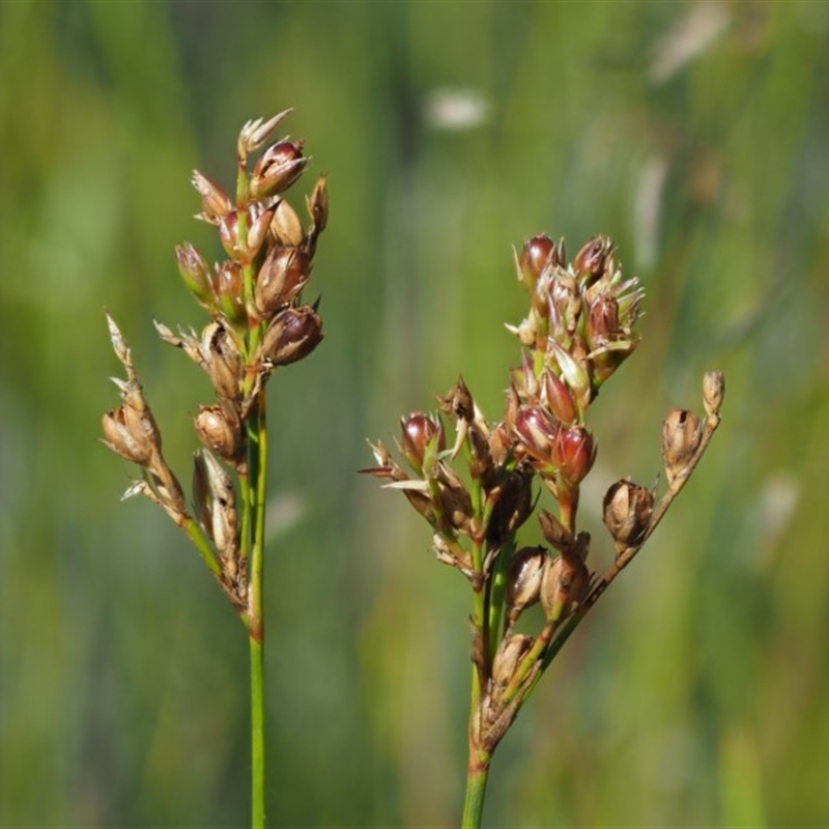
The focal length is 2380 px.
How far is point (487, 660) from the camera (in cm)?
11.1
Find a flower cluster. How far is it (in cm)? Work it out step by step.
Position in the image: (525, 455)
Edge pixels: (472, 766), (592, 239)
Size in the image = √((592 − 472)² + (766 − 239)²) = 540 px
Physical size ≈ 2.6 cm
Depth = focal length × physical size / size in the image = 2380 × 2.6 / 540 = 11.5 cm
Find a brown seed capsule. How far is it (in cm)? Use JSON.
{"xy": [215, 502], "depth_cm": 11.5}
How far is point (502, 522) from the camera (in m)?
0.114
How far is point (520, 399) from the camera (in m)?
0.116
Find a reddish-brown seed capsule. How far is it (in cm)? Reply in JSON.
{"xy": [627, 512], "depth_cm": 11.3}
